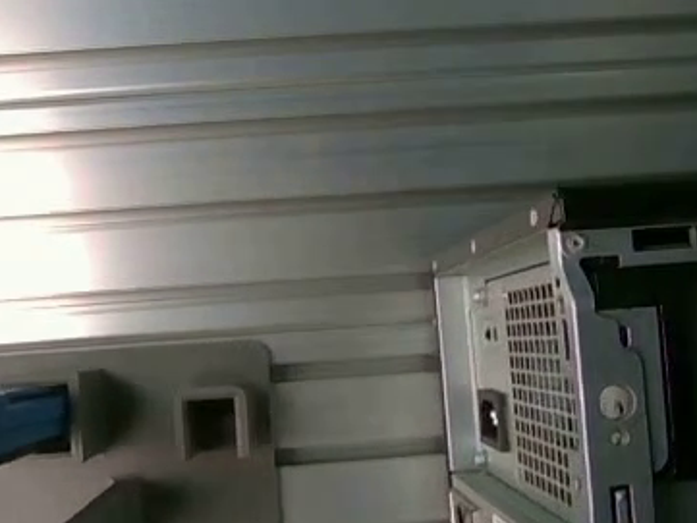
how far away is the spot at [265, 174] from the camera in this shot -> 14.6 inches
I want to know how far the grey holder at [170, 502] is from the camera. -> 13.6 inches
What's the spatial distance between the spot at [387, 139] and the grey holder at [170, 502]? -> 7.9 inches
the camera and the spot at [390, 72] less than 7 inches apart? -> No
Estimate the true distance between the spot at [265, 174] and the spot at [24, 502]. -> 7.5 inches
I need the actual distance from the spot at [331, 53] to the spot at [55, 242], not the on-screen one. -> 6.4 inches
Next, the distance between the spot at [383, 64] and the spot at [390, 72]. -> 0.2 inches
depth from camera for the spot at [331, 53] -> 15.0 inches
